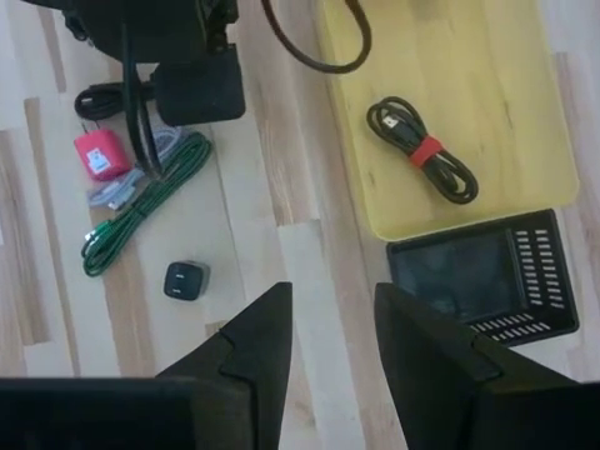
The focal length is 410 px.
- Should the robot shift its gripper right or left to make more space between the gripper and the small black cube at [188, 274]?
- right
- To reach the yellow bin at [460, 56], does the small black cube at [188, 274] need to go left or right, judging by the image?
- right
- which way must the pink plug charger travel sideways to end up centred in the photo?
- right
- Does the small black cube at [188, 274] need to move down or up in the image so that it reaches the yellow bin at [460, 56]?
- up
- Is it true that advancing the gripper 7 inches would make its fingertips overshoot the yellow bin at [460, 56]?
- no
